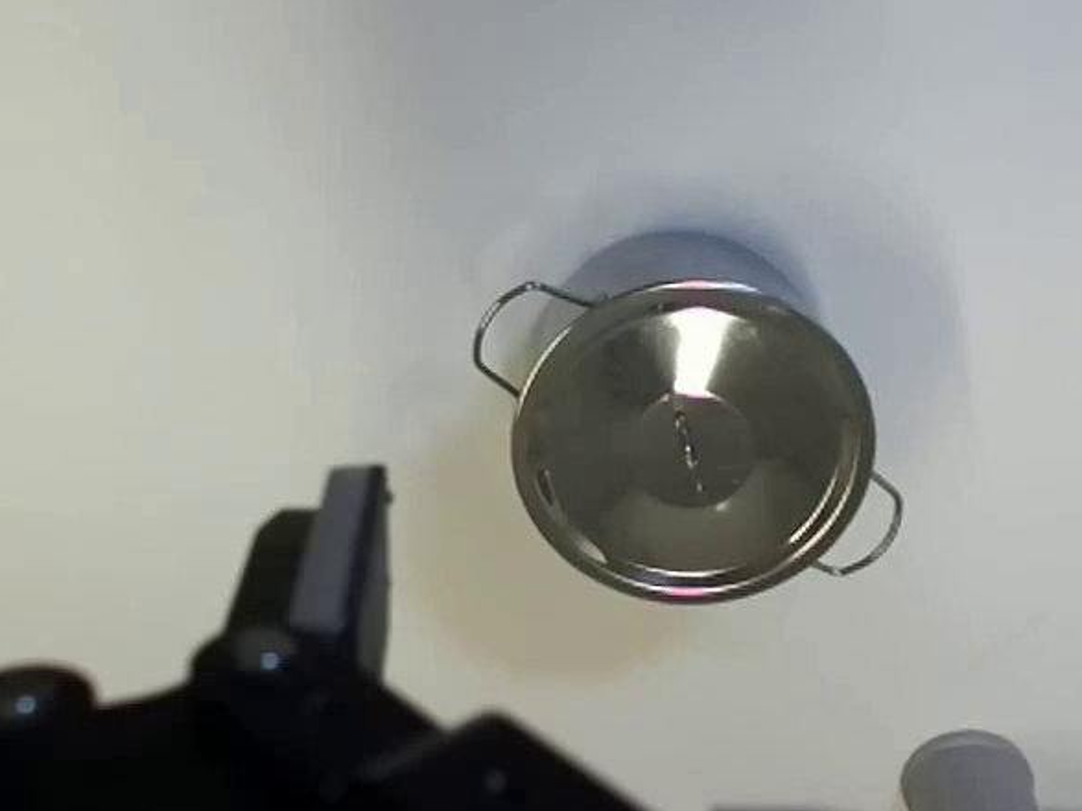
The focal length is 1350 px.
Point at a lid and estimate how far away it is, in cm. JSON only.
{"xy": [695, 410], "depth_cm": 36.2}
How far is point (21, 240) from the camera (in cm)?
44.6
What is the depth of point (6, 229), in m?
0.445
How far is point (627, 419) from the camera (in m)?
0.365
